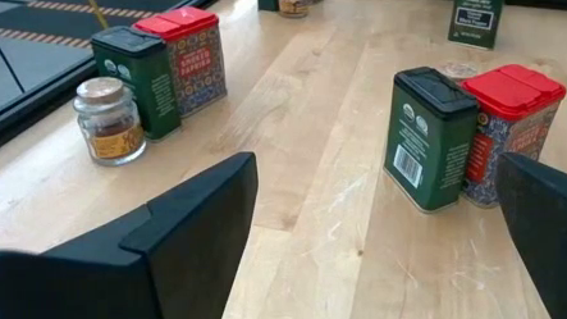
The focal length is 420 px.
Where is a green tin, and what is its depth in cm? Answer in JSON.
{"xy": [433, 113], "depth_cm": 25.1}
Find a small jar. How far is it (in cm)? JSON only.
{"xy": [104, 101], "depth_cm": 29.4}
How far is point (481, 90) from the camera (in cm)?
26.5
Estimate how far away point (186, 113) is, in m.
0.372
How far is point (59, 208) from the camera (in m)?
0.276
